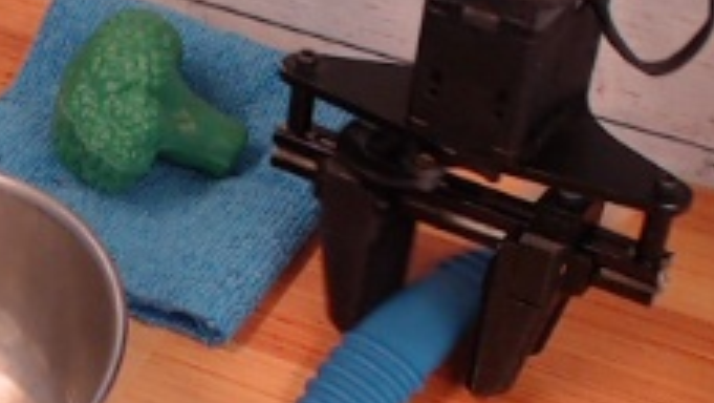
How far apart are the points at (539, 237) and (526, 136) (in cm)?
2.3
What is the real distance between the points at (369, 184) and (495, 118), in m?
0.039
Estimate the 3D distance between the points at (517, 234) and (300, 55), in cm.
7.2
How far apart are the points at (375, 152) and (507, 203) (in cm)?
3.4
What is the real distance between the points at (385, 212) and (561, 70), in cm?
5.8
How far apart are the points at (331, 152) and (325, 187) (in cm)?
0.9
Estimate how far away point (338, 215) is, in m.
0.466
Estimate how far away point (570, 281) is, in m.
0.448
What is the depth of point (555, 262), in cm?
43.8
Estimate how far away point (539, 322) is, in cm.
44.9
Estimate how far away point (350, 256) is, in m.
0.471
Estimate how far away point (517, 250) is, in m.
0.442
